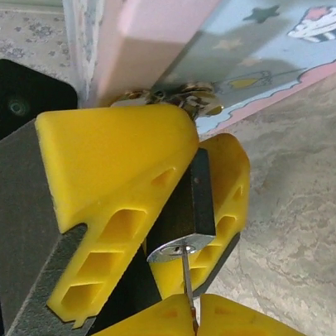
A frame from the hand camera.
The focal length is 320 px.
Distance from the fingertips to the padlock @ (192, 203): 3 cm.
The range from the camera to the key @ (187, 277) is 10 cm.
